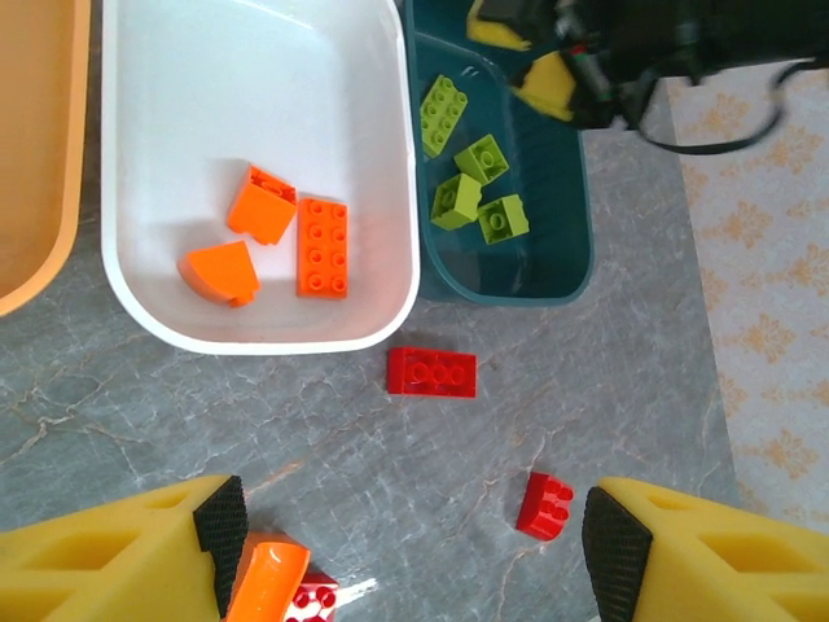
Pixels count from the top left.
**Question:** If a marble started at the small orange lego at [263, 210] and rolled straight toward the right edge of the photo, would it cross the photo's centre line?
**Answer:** yes

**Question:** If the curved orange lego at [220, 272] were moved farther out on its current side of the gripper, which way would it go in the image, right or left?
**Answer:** left

